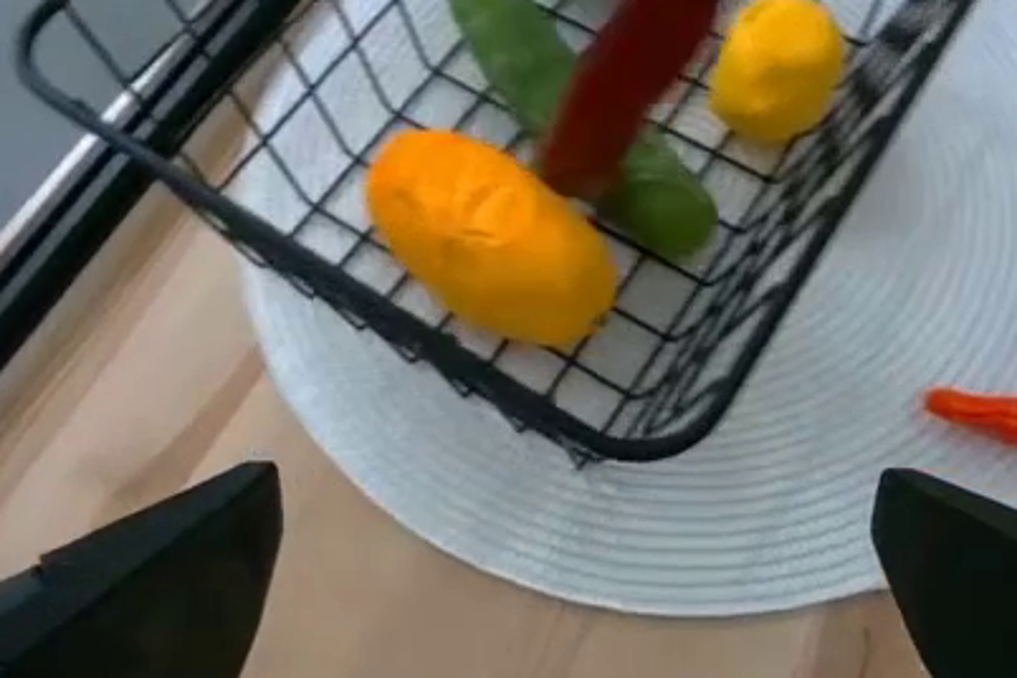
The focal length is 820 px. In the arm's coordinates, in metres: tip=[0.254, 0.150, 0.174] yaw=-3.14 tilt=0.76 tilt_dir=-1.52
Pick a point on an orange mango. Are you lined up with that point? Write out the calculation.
Orange mango: at (494, 236)
Going straight down, the gripper lands at: (581, 636)
Gap right in the picture ≈ -0.026 m
Gap up in the picture ≈ 0.124 m
Picture right, in the arm's axes = (cos(yaw), sin(yaw)) = (cos(-3.14), sin(-3.14)) = (-1.000, -0.002)
Picture up, in the arm's axes = (-sin(yaw), cos(yaw)) = (0.002, -1.000)
Move = gap right * picture right + gap up * picture up = -0.026 * (-1.000, -0.002) + 0.124 * (0.002, -1.000) = (0.026, -0.124) m
Target = tip + move = (0.254, 0.150) + (0.026, -0.124) = (0.280, 0.026) m
Length of the move = sqrt(0.026^2 + (-0.124)^2) = 0.127 m
Lined up (within 0.02 m)? 0.127 >= 0.02, so no
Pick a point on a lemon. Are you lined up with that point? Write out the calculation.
Lemon: at (777, 61)
Going straight down, the gripper lands at: (581, 636)
Gap right in the picture ≈ 0.081 m
Gap up in the picture ≈ 0.205 m
Picture right, in the arm's axes = (cos(yaw), sin(yaw)) = (cos(-3.14), sin(-3.14)) = (-1.000, -0.002)
Picture up, in the arm's axes = (-sin(yaw), cos(yaw)) = (0.002, -1.000)
Move = gap right * picture right + gap up * picture up = 0.081 * (-1.000, -0.002) + 0.205 * (0.002, -1.000) = (-0.081, -0.205) m
Target = tip + move = (0.254, 0.150) + (-0.081, -0.205) = (0.173, -0.055) m
Length of the move = sqrt((-0.081)^2 + (-0.205)^2) = 0.220 m
Lined up (within 0.02 m)? 0.220 >= 0.02, so no
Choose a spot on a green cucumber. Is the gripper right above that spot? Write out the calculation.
Green cucumber: at (512, 41)
Going straight down, the gripper lands at: (581, 636)
Gap right in the picture ≈ -0.022 m
Gap up in the picture ≈ 0.225 m
Picture right, in the arm's axes = (cos(yaw), sin(yaw)) = (cos(-3.14), sin(-3.14)) = (-1.000, -0.002)
Picture up, in the arm's axes = (-sin(yaw), cos(yaw)) = (0.002, -1.000)
Move = gap right * picture right + gap up * picture up = -0.022 * (-1.000, -0.002) + 0.225 * (0.002, -1.000) = (0.022, -0.225) m
Target = tip + move = (0.254, 0.150) + (0.022, -0.225) = (0.276, -0.075) m
Length of the move = sqrt(0.022^2 + (-0.225)^2) = 0.226 m
Lined up (within 0.02 m)? 0.226 >= 0.02, so no
